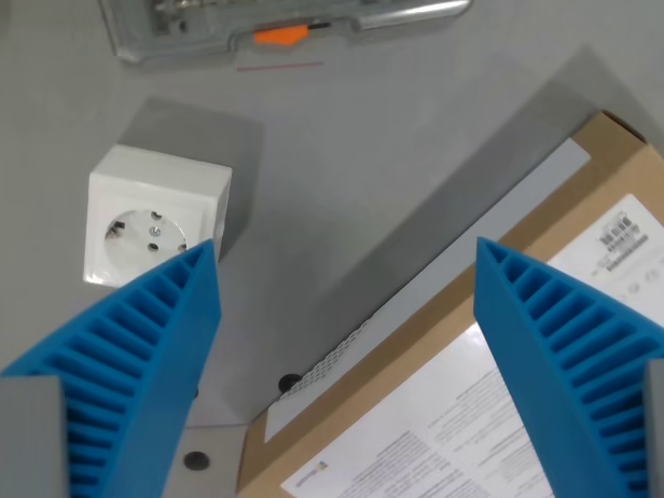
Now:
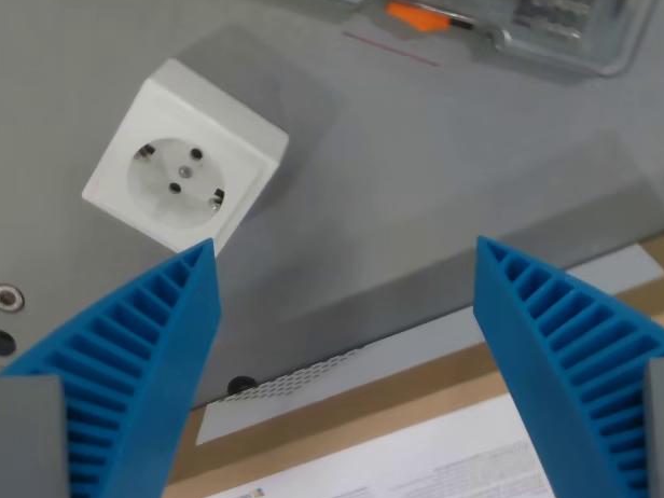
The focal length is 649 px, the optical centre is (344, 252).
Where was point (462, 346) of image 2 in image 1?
[443, 286]
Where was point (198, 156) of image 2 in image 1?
[158, 216]
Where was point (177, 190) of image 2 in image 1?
[155, 248]
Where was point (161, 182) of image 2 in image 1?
[139, 247]
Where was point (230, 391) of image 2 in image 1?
[282, 391]
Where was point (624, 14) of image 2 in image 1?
out of view
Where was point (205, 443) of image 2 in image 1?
[271, 438]
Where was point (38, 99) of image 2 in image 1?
[34, 217]
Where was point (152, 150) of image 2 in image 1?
[122, 224]
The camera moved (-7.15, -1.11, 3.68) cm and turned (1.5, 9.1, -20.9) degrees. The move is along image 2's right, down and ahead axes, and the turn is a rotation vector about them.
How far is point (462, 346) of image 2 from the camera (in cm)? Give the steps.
Same point in image 1: (443, 286)
Lens distortion: small
Without the rotation = (443, 286) rotated by (-1.5, -9.1, 20.9) degrees = (320, 317)
Parallax in x = 320 − 462 = -142 px
Pixels from centre = 320 − 344 = -24 px
Depth = (focal length × move right − pixels from centre × move ahead) ÷ parallax = (649 × (-7.15) − (-24) × 3.68) ÷ (-142) = (-4640.35 − (-88.32)) ÷ (-142) = -4552.03 ÷ (-142) = 32.1 cm
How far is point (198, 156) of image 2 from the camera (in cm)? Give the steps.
Same point in image 1: (158, 216)
Lens distortion: small
Without the rotation = (158, 216) rotated by (-1.5, -9.1, 20.9) degrees = (67, 144)
Parallax in x = 67 − 198 = -131 px
Pixels from centre = 67 − 344 = -277 px
Depth = (focal length × move right − pixels from centre × move ahead) ÷ parallax = (649 × (-7.15) − (-277) × 3.68) ÷ (-131) = (-4640.35 − (-1019.36)) ÷ (-131) = -3620.99 ÷ (-131) = 27.6 cm
